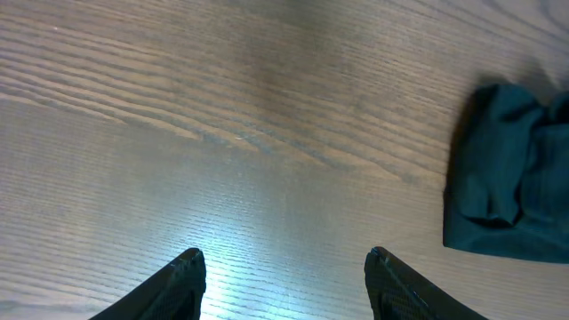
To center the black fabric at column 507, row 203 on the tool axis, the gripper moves 234 mm to the right and 102 mm down.
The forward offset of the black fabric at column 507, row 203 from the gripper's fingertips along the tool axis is 182 mm.
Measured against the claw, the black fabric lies right.
